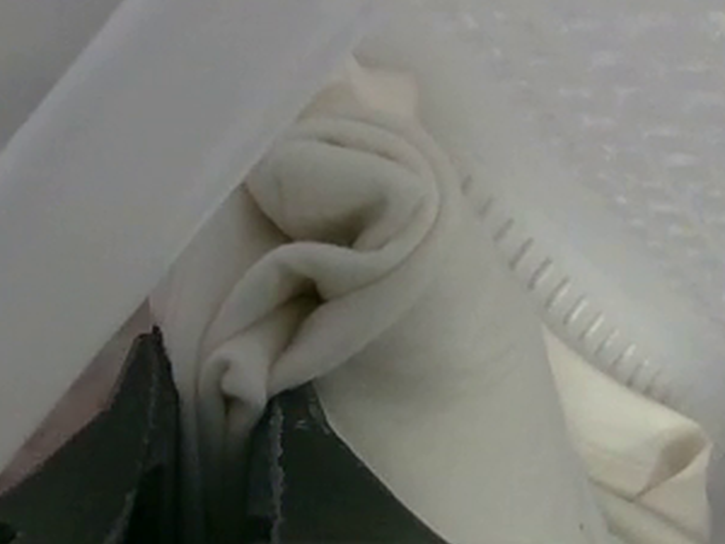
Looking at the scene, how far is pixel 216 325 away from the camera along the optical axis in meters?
0.121

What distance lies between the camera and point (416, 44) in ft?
0.650

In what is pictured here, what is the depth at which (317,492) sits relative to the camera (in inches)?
3.44

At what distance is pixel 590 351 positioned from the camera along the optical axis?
0.890 ft

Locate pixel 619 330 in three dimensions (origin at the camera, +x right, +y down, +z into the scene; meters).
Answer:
(0.071, 0.016, 0.272)

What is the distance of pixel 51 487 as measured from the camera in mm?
86

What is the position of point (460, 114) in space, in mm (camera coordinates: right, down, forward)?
(21, -35, 212)

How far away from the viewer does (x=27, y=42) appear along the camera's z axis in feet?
0.531

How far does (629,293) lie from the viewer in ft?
0.870

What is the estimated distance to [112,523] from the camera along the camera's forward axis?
76mm

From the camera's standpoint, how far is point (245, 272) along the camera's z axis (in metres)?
0.123
